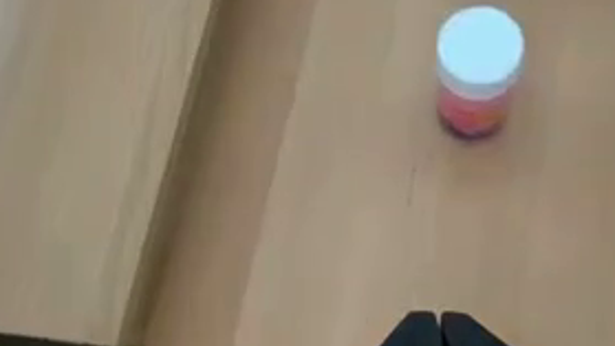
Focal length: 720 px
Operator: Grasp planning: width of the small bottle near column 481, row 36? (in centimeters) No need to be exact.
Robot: 4 cm
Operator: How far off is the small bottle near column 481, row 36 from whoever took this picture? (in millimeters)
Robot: 323 mm
